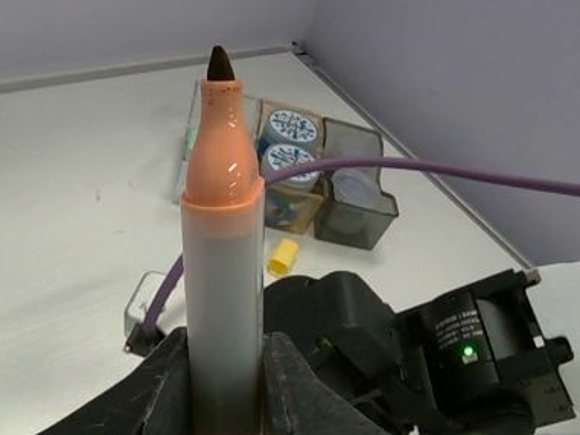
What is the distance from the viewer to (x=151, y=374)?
0.350ft

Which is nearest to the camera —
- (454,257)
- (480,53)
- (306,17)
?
(454,257)

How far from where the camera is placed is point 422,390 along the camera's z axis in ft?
0.99

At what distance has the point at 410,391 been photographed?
0.962 ft

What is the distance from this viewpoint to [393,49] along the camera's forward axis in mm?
927

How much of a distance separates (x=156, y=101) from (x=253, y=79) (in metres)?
0.18

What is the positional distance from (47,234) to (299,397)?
521 mm

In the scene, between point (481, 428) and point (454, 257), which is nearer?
point (481, 428)

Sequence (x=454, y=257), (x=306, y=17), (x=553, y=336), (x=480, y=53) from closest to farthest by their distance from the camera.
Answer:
1. (x=553, y=336)
2. (x=454, y=257)
3. (x=480, y=53)
4. (x=306, y=17)

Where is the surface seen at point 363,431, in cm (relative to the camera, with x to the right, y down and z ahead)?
(1.0, 3.0, 8.2)

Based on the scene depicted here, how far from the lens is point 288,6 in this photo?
3.161ft

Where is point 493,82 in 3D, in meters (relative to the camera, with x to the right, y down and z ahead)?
(0.270, -0.177, 0.828)

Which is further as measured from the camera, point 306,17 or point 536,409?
point 306,17

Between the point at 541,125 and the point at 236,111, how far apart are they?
773 mm

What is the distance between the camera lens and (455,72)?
0.86m

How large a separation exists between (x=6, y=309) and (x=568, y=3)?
0.70m

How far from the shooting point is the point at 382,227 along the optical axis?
0.68 m

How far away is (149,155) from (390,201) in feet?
0.92

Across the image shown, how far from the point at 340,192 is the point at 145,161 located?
224mm

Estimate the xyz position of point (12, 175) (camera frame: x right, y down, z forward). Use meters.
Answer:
(-0.283, -0.043, 0.598)

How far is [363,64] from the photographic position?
0.98 meters

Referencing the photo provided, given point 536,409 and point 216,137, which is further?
point 536,409

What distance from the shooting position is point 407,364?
0.30 metres
